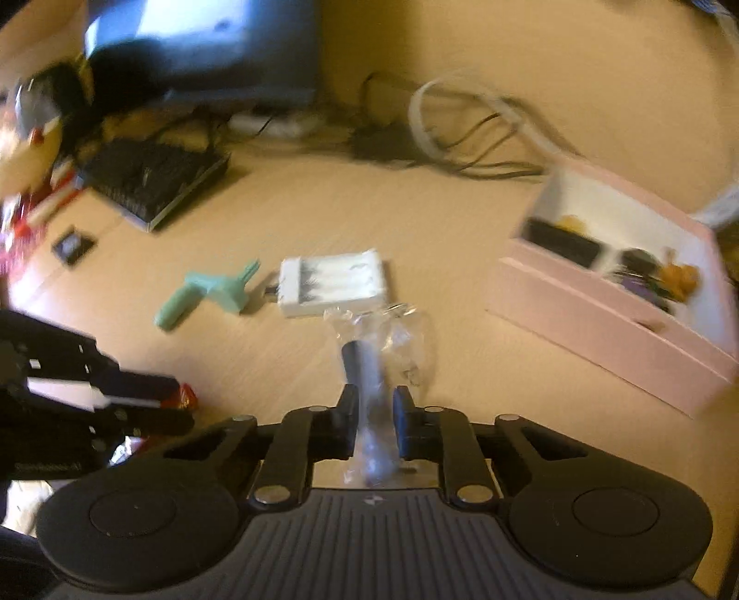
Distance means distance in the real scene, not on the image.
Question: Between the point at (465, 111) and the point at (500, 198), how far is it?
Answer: 13.7 centimetres

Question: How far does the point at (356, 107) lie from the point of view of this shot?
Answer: 45.9 centimetres

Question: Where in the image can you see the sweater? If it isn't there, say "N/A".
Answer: N/A

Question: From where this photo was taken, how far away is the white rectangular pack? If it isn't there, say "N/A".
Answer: 25.4 centimetres

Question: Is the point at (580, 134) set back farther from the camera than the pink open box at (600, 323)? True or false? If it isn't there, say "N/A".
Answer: true

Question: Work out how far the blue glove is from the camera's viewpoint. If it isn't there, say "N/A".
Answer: N/A

